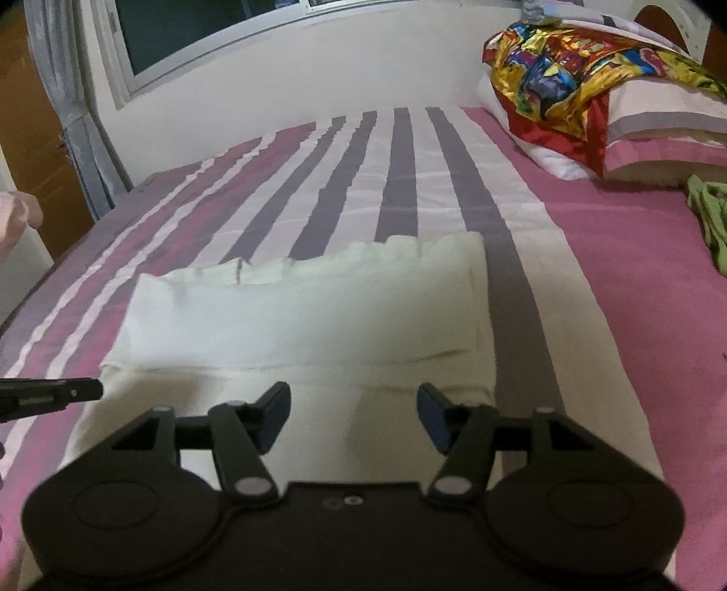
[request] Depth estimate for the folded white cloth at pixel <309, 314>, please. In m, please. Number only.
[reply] 0.304
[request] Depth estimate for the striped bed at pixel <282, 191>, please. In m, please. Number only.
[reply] 0.580
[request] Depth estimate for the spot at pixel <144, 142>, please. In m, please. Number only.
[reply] 1.116
